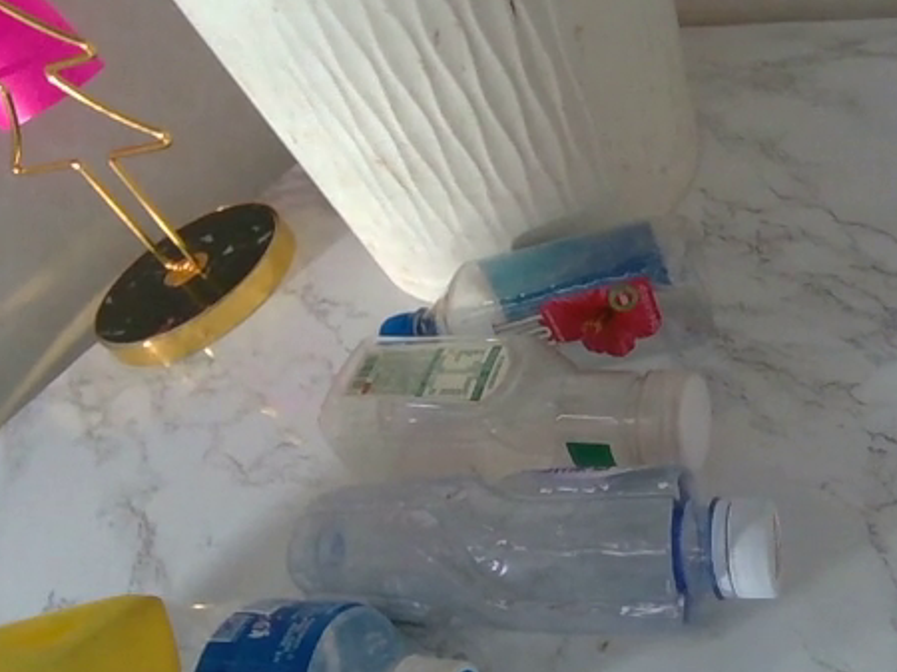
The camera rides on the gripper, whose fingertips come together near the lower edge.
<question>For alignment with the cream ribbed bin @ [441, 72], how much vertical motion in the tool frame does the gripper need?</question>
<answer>up: 3.6cm</answer>
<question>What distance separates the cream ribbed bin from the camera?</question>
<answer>33.6cm</answer>
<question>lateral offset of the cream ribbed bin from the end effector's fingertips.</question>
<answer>left: 5.3cm</answer>
